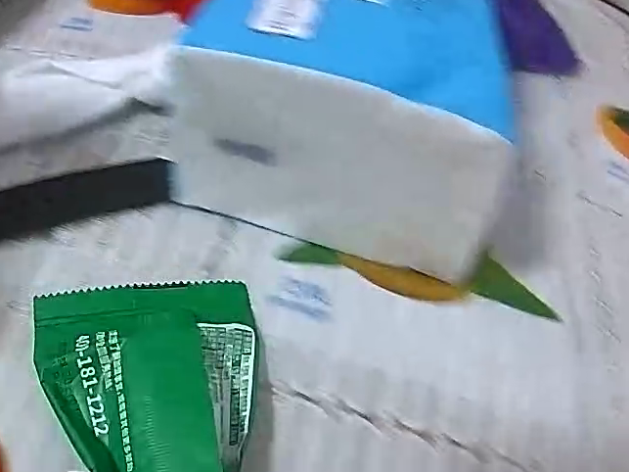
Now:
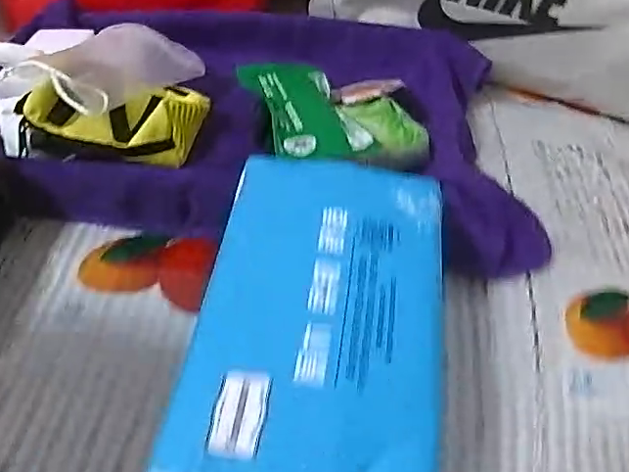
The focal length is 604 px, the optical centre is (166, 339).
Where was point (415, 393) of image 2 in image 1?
[480, 39]
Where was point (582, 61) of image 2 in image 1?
out of view
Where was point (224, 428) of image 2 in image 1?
[272, 16]
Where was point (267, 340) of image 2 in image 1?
out of view
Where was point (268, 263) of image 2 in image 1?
out of view
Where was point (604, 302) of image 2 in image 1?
out of view
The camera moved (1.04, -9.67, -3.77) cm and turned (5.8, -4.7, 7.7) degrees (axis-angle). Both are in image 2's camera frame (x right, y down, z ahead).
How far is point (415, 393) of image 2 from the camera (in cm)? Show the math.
Same point in image 1: (480, 39)
Lens distortion: too large to triangulate
Depth by eye ≈ 17.4 cm
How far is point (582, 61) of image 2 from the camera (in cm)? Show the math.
Same point in image 1: out of view, so can't triangulate
Depth by eye ≈ 32.0 cm
